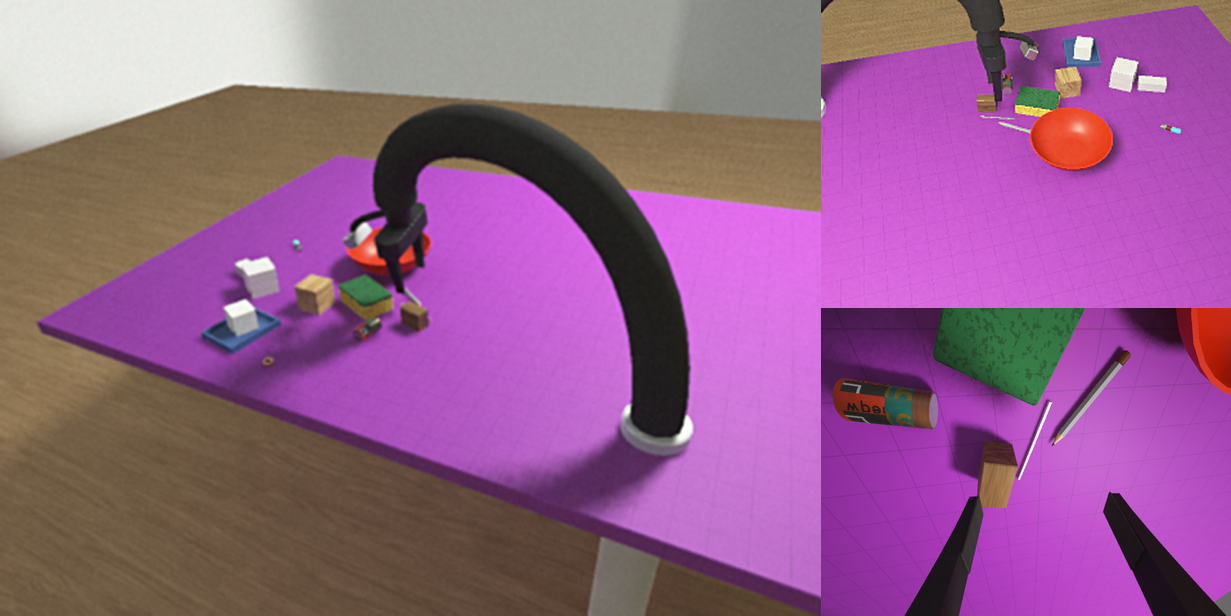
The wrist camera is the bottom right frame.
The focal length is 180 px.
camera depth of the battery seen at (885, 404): 10.9 cm.
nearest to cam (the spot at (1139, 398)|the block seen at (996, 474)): The block seen at (996, 474).
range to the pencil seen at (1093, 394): 14.8 cm.
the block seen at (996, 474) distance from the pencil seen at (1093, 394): 10.2 cm.
